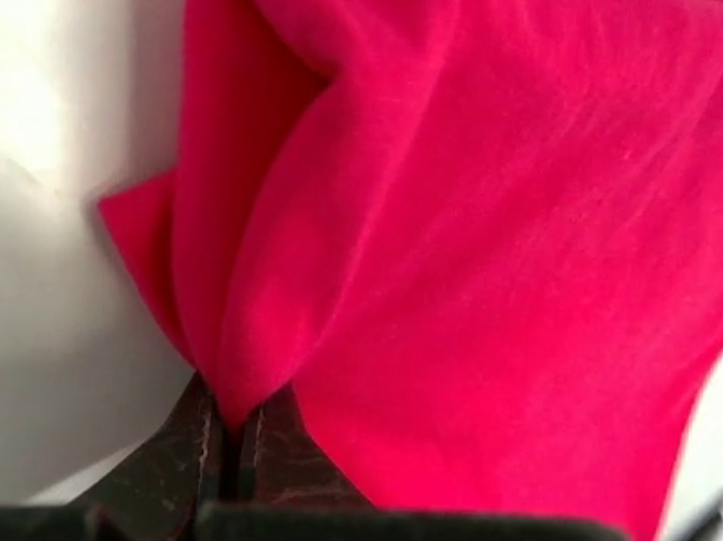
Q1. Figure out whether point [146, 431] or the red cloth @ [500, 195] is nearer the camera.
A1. point [146, 431]

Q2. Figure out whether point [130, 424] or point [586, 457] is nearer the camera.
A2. point [130, 424]

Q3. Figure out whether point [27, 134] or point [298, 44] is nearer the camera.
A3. point [27, 134]

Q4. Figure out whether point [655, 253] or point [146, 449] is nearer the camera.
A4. point [146, 449]

